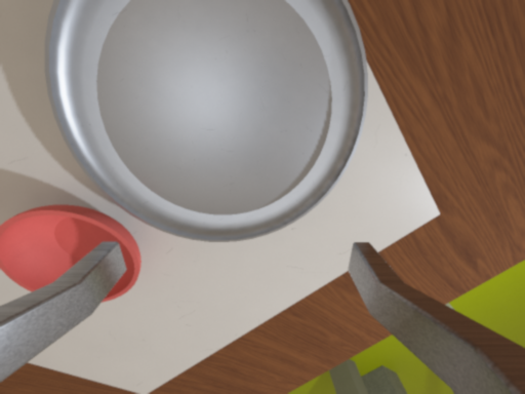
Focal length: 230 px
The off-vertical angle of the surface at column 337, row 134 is 69 degrees.
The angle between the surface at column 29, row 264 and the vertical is 28 degrees.
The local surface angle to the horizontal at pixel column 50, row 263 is 45 degrees.
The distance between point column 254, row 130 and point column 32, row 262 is 7.3 inches.
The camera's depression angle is 59 degrees.
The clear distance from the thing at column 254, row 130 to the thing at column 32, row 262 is 0.4 inches.
